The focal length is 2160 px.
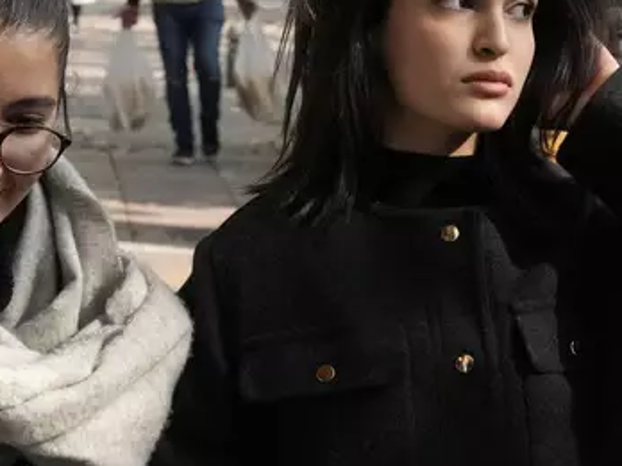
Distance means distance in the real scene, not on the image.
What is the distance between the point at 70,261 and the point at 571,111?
2.32ft

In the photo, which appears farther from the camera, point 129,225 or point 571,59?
point 129,225

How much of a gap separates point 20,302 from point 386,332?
0.47 metres

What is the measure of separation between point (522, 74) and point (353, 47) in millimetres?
229

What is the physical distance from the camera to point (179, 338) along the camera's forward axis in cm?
265

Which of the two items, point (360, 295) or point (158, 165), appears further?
point (158, 165)

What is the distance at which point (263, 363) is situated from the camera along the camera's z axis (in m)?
2.71

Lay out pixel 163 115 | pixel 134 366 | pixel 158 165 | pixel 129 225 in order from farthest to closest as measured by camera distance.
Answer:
pixel 163 115, pixel 158 165, pixel 129 225, pixel 134 366

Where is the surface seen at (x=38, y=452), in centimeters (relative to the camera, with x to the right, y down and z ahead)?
(-31, 25, 247)

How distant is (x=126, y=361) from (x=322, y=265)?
0.33 m

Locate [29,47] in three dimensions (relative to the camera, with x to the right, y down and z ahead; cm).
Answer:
(-33, -22, 254)

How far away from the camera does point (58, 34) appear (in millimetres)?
2590

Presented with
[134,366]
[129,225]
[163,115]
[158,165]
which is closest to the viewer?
[134,366]

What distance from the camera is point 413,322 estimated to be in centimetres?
274

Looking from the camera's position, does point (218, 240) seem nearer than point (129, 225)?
Yes

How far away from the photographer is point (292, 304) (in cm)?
275

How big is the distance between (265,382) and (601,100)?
0.58 m

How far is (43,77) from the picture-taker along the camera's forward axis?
8.35 ft

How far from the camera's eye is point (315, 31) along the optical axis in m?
2.86

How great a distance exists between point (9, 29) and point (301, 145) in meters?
0.48

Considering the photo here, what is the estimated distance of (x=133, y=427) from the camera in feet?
8.40

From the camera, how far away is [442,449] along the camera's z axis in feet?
8.87

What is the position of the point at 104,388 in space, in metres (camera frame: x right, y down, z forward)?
(-0.24, 0.18, 2.51)
